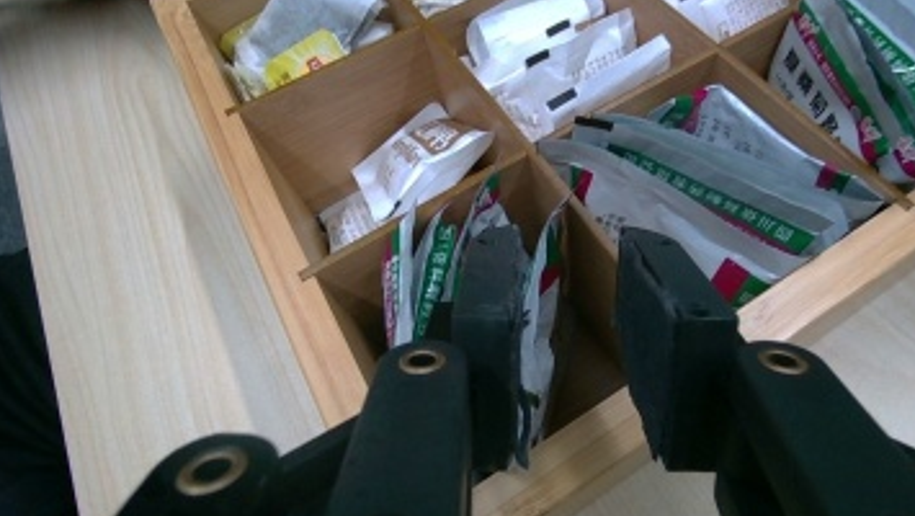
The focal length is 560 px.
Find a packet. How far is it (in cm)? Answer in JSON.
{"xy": [431, 150], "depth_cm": 18.4}
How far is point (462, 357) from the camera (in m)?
0.070
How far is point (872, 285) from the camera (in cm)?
14.7
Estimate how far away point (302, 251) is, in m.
0.152
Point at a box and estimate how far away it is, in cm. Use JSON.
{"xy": [289, 138], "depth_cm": 19.6}
